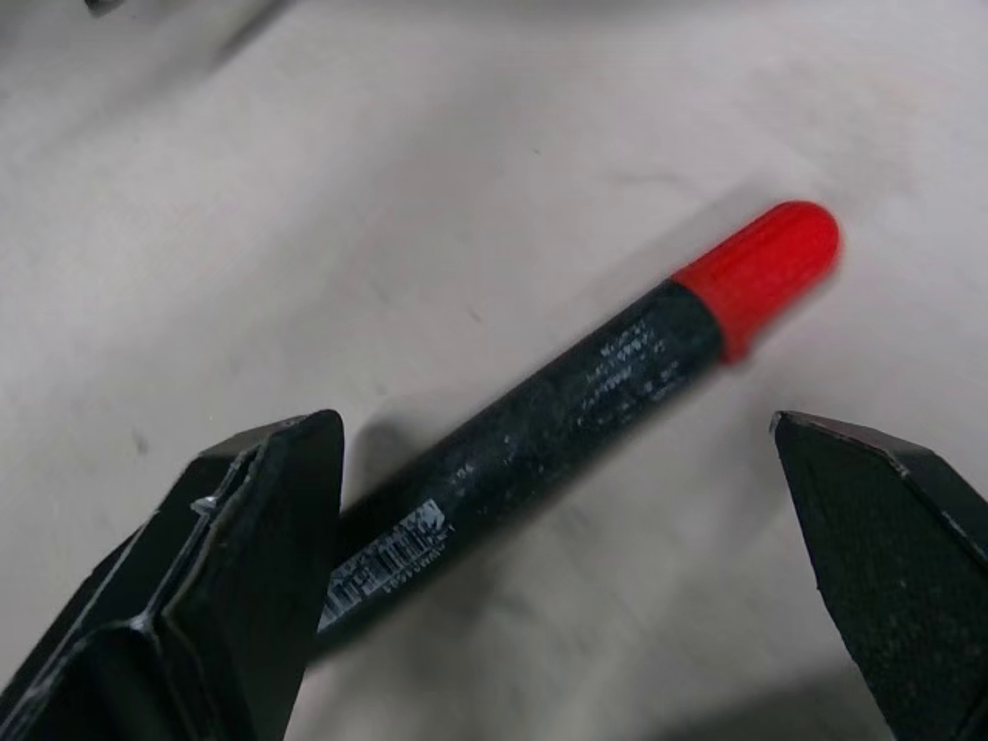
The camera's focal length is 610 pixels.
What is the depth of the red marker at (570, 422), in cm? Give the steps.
Actual size ≈ 1.7 cm
Endpoints: (535, 373), (595, 456)
Apparent size = √((595 - 535)² + (456 - 373)²) = 102 px
Distance from the camera = focal length · actual size / apparent size = 610 · 1.7 / 102 = 10.2 cm
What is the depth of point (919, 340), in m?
0.104
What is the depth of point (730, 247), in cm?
10.7
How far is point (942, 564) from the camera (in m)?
0.064
